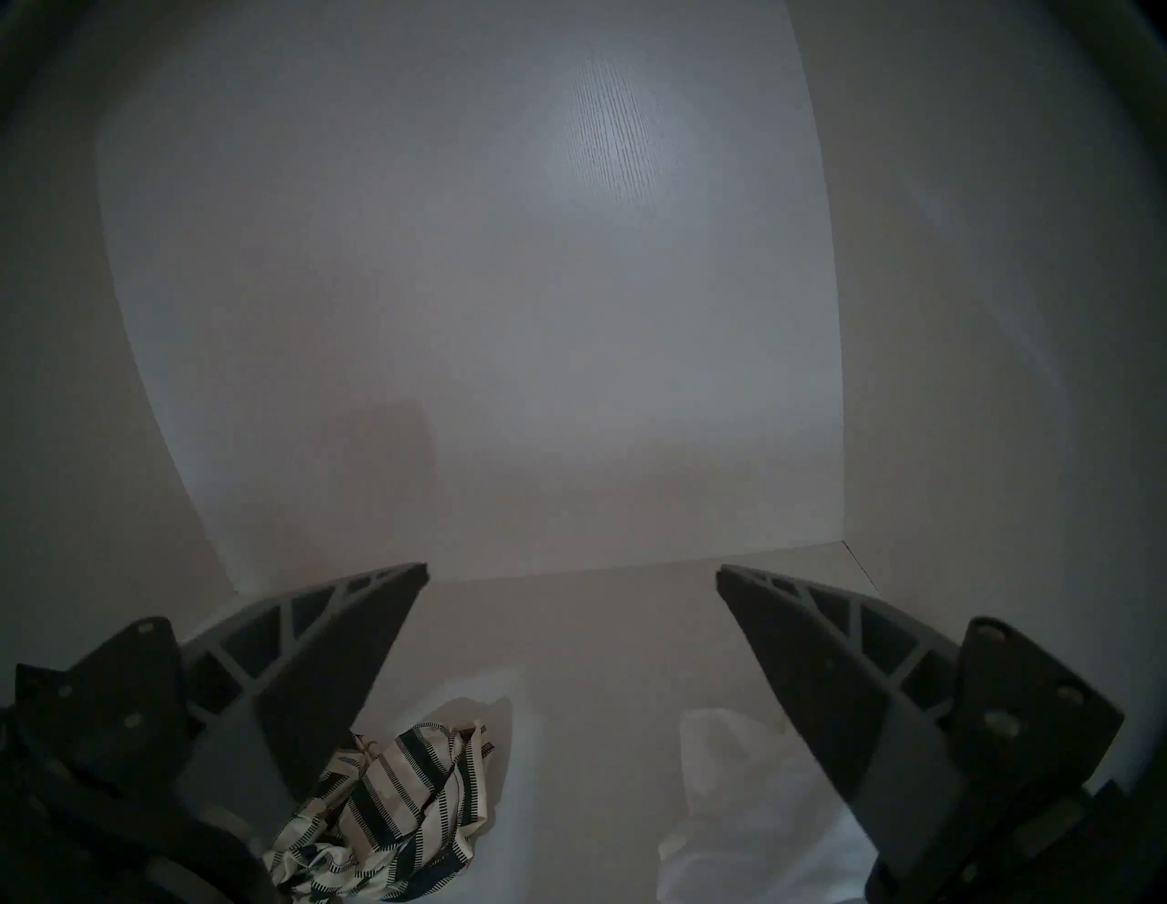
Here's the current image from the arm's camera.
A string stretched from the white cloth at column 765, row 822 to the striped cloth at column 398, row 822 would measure 24 cm.
